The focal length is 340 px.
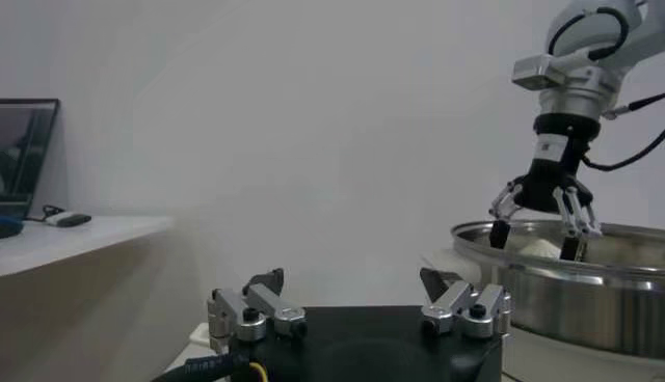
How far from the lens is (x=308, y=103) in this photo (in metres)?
0.665

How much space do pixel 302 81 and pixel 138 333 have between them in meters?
0.627

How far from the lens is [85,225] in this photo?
0.551 meters

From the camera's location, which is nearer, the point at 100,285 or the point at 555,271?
the point at 555,271

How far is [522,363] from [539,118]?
275 mm

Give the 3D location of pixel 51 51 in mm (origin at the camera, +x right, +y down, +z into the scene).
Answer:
(-553, -285, 668)

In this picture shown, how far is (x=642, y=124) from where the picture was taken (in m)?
0.651

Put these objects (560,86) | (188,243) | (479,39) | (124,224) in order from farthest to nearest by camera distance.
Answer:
(188,243)
(479,39)
(124,224)
(560,86)

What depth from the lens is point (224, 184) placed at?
68.5 centimetres

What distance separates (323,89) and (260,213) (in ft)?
0.895

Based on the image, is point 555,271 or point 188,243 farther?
point 188,243

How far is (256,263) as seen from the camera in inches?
27.56

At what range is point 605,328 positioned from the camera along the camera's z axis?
28.0cm

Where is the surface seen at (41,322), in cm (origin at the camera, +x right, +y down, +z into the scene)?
(-62.0, 26.7, 72.2)

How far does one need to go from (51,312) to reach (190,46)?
0.629 m

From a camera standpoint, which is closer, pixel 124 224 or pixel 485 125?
pixel 124 224

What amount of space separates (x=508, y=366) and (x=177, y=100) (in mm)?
687

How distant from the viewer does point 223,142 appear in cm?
67.6

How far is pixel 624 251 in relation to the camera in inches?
18.48

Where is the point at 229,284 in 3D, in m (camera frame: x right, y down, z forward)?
(-0.214, 0.182, 0.707)

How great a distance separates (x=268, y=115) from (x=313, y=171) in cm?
14.0

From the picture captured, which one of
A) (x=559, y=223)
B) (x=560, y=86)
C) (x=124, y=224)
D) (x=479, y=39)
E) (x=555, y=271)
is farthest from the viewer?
(x=479, y=39)

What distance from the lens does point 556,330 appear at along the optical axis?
0.298m
